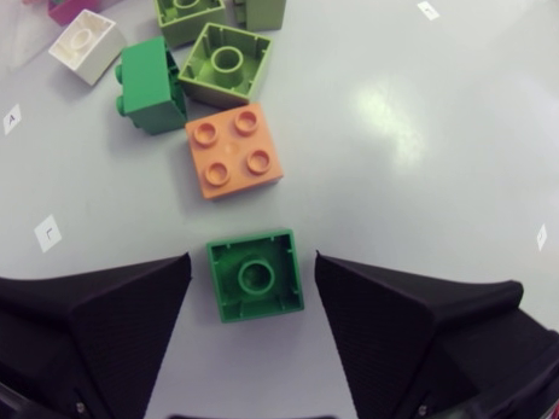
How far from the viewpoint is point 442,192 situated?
131 millimetres

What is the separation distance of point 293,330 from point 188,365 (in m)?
0.06

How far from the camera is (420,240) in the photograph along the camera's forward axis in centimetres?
12.9

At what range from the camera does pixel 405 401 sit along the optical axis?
47 millimetres

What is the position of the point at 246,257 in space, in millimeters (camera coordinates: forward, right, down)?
(109, -13, 20)

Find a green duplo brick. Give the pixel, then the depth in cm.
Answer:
[255,274], 10.7 cm

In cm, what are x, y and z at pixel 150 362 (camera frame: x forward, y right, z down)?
(6.9, -3.8, 4.9)

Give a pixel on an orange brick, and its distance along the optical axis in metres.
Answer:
(234,151), 0.101 metres

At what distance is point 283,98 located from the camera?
123 millimetres

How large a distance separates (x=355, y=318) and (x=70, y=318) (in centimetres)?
7.2

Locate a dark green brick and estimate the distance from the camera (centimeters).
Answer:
[152, 83], 8.6 centimeters

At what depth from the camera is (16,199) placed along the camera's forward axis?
105 millimetres

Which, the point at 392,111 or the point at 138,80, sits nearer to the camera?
the point at 138,80

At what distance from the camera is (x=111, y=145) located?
113 mm

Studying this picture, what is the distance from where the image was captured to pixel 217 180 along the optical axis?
0.10 meters

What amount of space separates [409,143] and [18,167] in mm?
224

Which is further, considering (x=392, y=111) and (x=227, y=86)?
(x=392, y=111)

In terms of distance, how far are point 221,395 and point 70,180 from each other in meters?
0.14

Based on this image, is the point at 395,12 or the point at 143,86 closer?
the point at 143,86

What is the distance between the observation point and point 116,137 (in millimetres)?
114

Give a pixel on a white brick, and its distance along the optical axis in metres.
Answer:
(87, 45), 0.092 metres

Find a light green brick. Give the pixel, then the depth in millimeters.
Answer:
(225, 63), 108 millimeters
